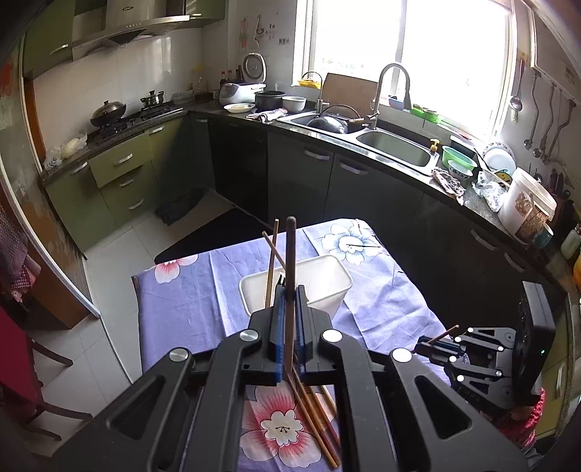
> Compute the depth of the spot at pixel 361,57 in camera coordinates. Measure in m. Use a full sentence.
In camera coordinates, the spot at pixel 361,57 has a depth of 1.072 m.
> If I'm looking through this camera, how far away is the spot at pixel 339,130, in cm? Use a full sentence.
The camera sees the spot at pixel 339,130 at a depth of 106.9 cm.
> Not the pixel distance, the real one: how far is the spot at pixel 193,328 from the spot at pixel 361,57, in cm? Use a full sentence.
The straight-line distance between the spot at pixel 193,328 and the spot at pixel 361,57 is 168.7 cm.
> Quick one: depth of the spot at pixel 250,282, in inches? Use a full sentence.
The spot at pixel 250,282 appears at a camera distance of 11.5 in.
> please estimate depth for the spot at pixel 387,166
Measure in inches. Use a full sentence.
In camera coordinates, the spot at pixel 387,166 has a depth of 29.8 in.
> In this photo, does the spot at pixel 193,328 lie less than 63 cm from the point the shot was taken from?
yes
